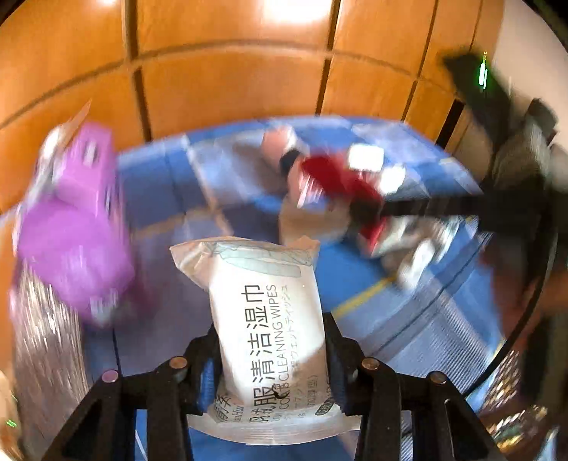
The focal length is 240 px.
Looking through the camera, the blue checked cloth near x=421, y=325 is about 185 mm away.
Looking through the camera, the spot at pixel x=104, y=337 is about 138 mm away.
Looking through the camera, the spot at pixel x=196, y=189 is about 278 mm away.
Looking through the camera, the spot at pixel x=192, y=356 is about 75 mm away.
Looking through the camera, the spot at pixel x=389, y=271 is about 227 mm away.
